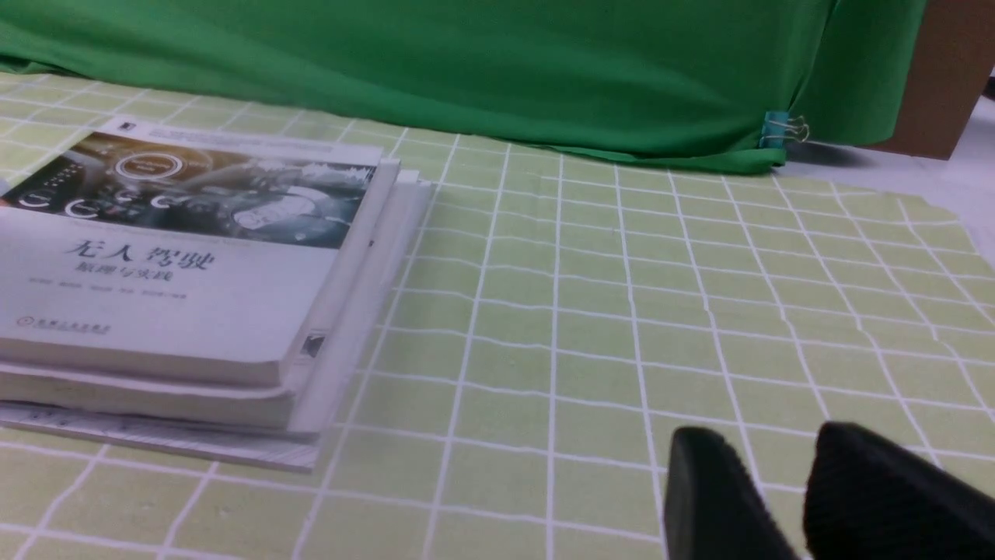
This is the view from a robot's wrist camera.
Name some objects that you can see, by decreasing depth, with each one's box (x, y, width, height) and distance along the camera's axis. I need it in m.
1. brown box: [868, 0, 127, 159]; 0.639 m
2. blue binder clip: [759, 111, 50, 38]; 0.620 m
3. green cloth: [0, 0, 925, 173]; 0.608 m
4. green cloth: [0, 73, 995, 487]; 0.389 m
5. book: [0, 117, 400, 273]; 0.371 m
6. book: [0, 170, 431, 267]; 0.344 m
7. book: [0, 181, 432, 291]; 0.303 m

